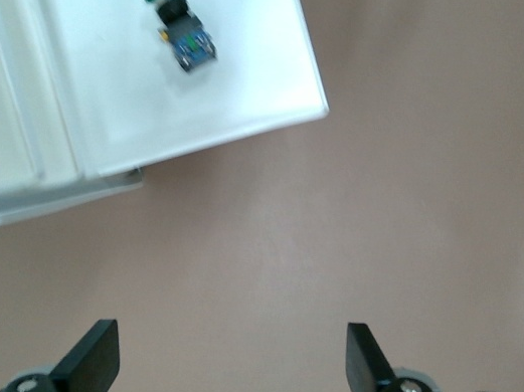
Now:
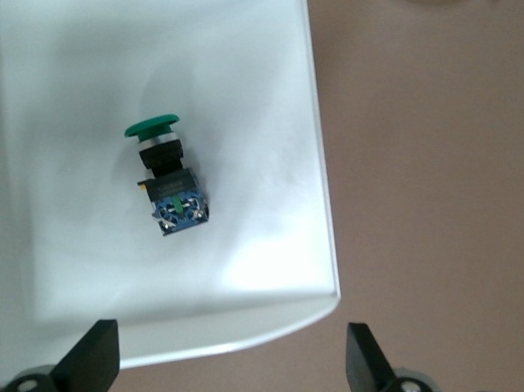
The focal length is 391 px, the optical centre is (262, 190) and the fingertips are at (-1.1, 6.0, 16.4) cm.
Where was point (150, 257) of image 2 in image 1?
[177, 95]
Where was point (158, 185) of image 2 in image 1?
[173, 27]
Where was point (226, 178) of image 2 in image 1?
[226, 30]
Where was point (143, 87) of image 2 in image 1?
out of view
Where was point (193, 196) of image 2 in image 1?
[201, 34]
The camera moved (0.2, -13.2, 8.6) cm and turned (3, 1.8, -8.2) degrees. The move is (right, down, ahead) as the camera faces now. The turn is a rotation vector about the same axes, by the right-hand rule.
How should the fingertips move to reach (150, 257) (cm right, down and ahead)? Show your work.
Match in image 1: (177, 95)
Lens distortion: small
Without the rotation = (177, 95) rotated by (-3, -1.8, 8.2) degrees = (178, 104)
Parallax in y = 104 - 257 = -153 px
Pixels from centre = 104 - 190 = -86 px
Depth = (focal length · move down - pixels from centre · move ahead) / parallax = (391 · (-13.2) - (-86) · 8.6) / (-153) = (-5161.2 - (-739.6)) / (-153) = -4421.6 / (-153) = 28.9 cm
Right of the camera = (x - centre x) · depth / focal length = (150 - 262) · 28.9 / 391 = -8.3 cm
Down from the camera = (y - centre y) · depth / focal length = (257 - 190) · 28.9 / 391 = 5.0 cm
From the fingertips = (right, down, depth) - fingertips = (-8.3, 5.0, 28.9) - (-1.1, 6.0, 16.4) = (-7.2, -1.0, 12.5) cm
Would the fingertips close on that exact spot? no
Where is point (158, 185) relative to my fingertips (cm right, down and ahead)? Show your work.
Match in image 1: (173, 27)
Lens distortion: small
Without the rotation = (173, 27) rotated by (-3, -1.8, 8.2) degrees = (184, 38)
Parallax in y = 38 - 185 = -147 px
Pixels from centre = 38 - 190 = -152 px
Depth = (focal length · move down - pixels from centre · move ahead) / parallax = (391 · (-13.2) - (-152) · 8.6) / (-147) = (-5161.2 - (-1307.2)) / (-147) = -3854 / (-147) = 26.2 cm
Right of the camera = (x - centre x) · depth / focal length = (158 - 262) · 26.2 / 391 = -7.0 cm
Down from the camera = (y - centre y) · depth / focal length = (185 - 190) · 26.2 / 391 = -0.3 cm
From the fingertips = (right, down, depth) - fingertips = (-7.0, -0.3, 26.2) - (-1.1, 6.0, 16.4) = (-5.9, -6.3, 9.8) cm
Would the fingertips close on that exact spot? no
